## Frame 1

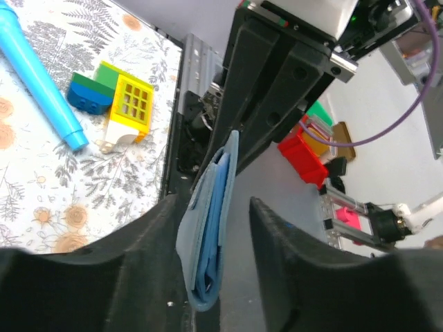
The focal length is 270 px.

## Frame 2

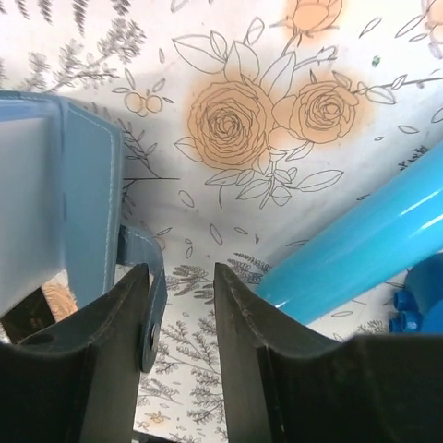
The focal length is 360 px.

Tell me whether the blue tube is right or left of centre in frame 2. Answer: Right.
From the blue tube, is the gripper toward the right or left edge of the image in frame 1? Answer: Right.
